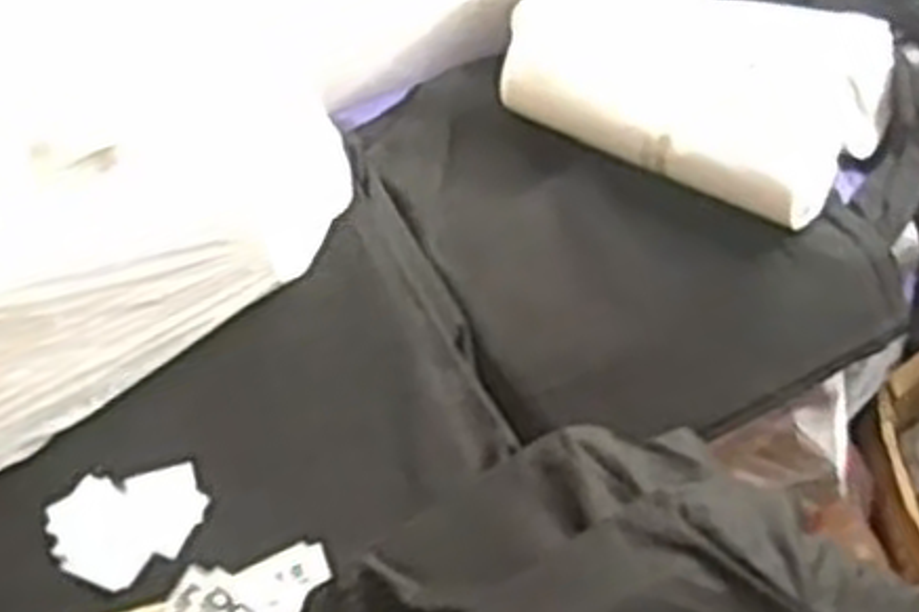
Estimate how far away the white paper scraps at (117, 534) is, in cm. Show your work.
Edge pixels: (43, 512), (206, 512)
True span ~ 9.6 cm
Span in the image = 206 - 43 = 163 px
Focal length ~ 1450 px
Depth = focal length * true span / span in the image = 1450 * 9.6 / 163 = 85.4 cm
